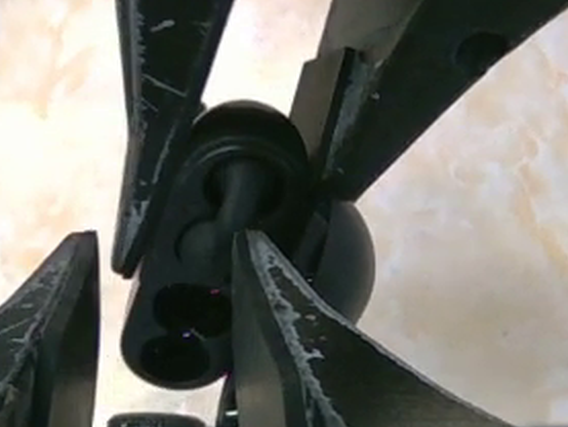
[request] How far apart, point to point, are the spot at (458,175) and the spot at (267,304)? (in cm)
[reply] 29.8 cm.
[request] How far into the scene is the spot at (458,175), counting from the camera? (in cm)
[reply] 39.5 cm.
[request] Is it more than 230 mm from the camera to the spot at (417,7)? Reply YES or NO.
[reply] NO.
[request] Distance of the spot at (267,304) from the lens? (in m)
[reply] 0.109 m.
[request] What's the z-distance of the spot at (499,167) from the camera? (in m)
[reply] 0.395 m.
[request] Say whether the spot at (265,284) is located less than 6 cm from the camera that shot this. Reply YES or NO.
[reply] NO.
